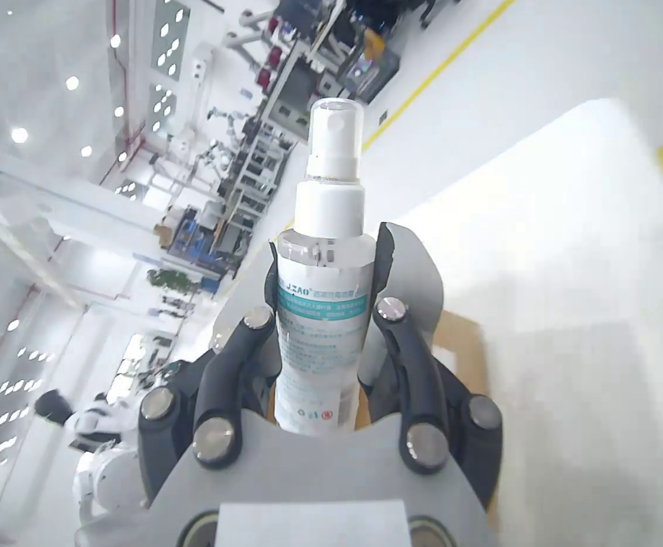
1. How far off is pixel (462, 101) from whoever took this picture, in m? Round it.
The camera is 1.51 m from pixel (462, 101).
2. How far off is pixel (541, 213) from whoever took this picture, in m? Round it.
The camera is 0.36 m from pixel (541, 213).
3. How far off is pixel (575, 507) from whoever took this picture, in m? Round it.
The camera is 0.25 m from pixel (575, 507).
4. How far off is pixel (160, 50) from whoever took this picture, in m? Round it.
The camera is 5.17 m from pixel (160, 50).
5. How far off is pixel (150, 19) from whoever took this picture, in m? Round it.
The camera is 4.71 m from pixel (150, 19).
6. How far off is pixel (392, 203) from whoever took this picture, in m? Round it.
The camera is 1.82 m from pixel (392, 203).
